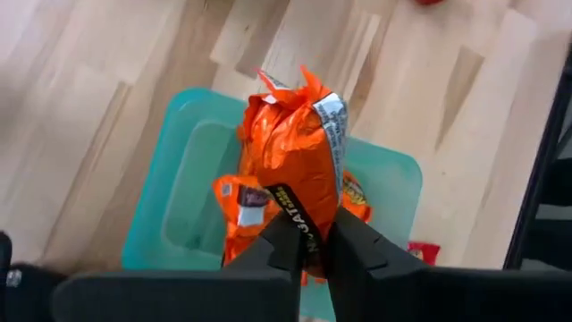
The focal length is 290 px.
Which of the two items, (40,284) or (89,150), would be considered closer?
(40,284)

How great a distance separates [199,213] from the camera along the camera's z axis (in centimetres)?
24.2

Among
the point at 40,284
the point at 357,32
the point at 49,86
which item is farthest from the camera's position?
the point at 357,32

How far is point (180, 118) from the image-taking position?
20.2cm

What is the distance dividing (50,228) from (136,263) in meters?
0.069

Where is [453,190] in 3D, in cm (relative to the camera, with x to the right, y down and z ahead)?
(17.2, 2.8, 29.9)

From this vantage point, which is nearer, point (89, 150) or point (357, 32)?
point (89, 150)

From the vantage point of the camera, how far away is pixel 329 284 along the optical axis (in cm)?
8.7

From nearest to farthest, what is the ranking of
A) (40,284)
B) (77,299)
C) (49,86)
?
(77,299), (40,284), (49,86)

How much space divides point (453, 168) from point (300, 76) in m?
0.185

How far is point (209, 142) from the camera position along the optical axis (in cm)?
24.7

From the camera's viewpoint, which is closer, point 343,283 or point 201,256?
point 343,283

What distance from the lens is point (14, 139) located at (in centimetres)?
21.6

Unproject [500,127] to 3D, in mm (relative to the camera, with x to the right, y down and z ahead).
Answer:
(233, -40, 315)

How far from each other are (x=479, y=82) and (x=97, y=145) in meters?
0.375

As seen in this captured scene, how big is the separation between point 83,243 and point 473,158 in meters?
0.372

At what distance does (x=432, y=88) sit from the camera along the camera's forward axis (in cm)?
29.7

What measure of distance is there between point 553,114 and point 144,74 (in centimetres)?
43.6

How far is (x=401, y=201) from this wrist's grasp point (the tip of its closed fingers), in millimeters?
143

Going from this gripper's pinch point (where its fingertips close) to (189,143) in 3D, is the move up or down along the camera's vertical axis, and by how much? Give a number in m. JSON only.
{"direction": "up", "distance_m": 0.036}

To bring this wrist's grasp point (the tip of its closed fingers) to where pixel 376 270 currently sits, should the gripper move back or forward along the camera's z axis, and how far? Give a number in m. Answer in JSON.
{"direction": "back", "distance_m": 0.051}

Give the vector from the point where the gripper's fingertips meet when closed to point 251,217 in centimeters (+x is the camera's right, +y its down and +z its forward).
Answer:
(-3.6, 1.9, 9.6)

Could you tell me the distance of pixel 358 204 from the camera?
0.232 m

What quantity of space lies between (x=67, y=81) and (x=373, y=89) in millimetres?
263

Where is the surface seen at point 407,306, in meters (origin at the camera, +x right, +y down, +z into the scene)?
(0.018, 0.022, 0.044)

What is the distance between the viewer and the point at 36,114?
22.0 cm

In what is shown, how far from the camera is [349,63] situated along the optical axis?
27.8 cm
